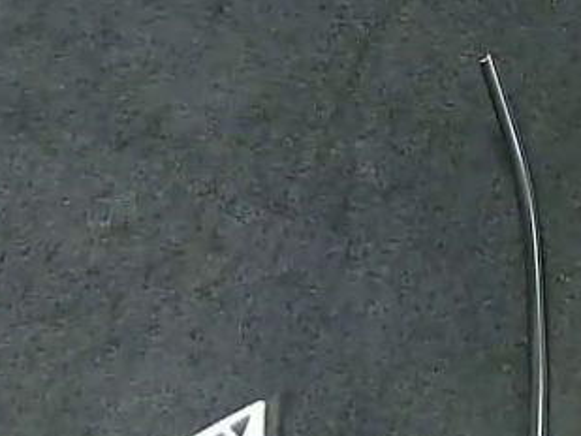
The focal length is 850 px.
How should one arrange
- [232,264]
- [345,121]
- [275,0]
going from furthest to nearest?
[275,0], [345,121], [232,264]

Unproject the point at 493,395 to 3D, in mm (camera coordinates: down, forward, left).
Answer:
(46, 218, -53)

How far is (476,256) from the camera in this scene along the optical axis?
0.237 metres

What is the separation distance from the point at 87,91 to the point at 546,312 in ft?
0.483

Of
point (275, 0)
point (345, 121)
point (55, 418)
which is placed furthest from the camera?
point (275, 0)

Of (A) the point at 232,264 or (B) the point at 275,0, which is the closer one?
(A) the point at 232,264

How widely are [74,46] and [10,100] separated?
0.026 meters

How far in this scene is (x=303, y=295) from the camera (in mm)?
230

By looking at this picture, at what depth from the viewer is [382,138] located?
0.254 meters

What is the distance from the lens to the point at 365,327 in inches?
8.91

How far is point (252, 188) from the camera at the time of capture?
0.245m

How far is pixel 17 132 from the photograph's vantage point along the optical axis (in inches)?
9.94

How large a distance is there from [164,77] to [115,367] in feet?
0.299

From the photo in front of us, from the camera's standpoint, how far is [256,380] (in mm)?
219

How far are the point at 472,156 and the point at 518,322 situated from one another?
53 millimetres

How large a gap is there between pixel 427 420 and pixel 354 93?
10.2 centimetres

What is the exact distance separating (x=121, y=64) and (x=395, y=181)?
3.55 inches

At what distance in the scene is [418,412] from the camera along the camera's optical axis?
0.216m

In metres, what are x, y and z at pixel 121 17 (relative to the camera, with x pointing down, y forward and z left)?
(-0.062, 0.272, 0.052)

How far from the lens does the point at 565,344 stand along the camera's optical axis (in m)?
0.225

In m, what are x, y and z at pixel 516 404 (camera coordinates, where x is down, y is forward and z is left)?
(0.048, 0.217, -0.058)

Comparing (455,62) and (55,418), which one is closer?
(55,418)
